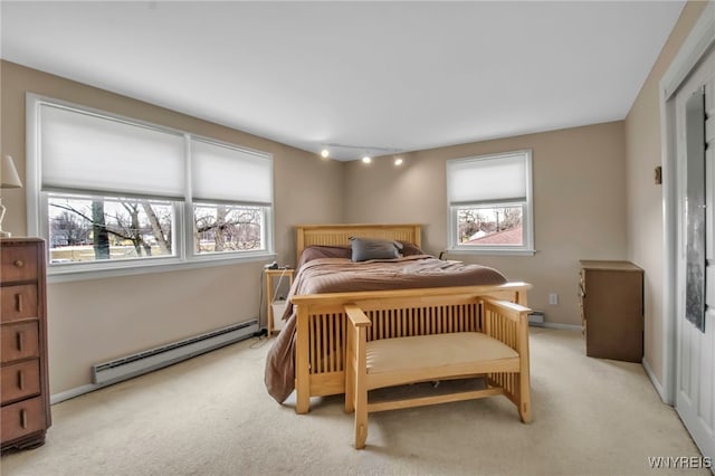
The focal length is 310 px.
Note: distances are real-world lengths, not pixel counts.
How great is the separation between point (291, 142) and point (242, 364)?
8.56 feet

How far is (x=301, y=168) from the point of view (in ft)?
13.9

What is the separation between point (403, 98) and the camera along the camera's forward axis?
2.69m

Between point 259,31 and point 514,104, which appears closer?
point 259,31

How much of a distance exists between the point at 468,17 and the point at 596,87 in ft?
5.24

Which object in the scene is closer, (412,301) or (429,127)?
(412,301)

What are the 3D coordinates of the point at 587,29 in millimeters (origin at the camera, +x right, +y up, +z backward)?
(1319, 1197, -1787)

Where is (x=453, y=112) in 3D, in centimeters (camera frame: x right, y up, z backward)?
(92, 121, -300)

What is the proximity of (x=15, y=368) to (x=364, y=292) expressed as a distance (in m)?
1.94

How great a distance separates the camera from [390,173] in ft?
15.1

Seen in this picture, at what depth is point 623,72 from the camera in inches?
90.0

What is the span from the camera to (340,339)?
207 cm

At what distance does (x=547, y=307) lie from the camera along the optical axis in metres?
3.62

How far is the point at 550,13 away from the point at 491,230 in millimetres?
2697

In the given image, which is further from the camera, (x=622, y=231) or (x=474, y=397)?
(x=622, y=231)

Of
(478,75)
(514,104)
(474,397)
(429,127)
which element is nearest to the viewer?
(474,397)

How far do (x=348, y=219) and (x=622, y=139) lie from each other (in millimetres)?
3468

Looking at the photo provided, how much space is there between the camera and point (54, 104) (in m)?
2.19

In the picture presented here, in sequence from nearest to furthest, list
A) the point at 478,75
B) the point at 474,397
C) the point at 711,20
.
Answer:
the point at 711,20
the point at 474,397
the point at 478,75

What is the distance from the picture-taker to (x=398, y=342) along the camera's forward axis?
196 centimetres

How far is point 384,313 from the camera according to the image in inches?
85.2

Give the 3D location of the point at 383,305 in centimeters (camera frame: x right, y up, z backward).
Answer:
(17, -45, -207)

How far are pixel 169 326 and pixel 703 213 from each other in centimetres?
370
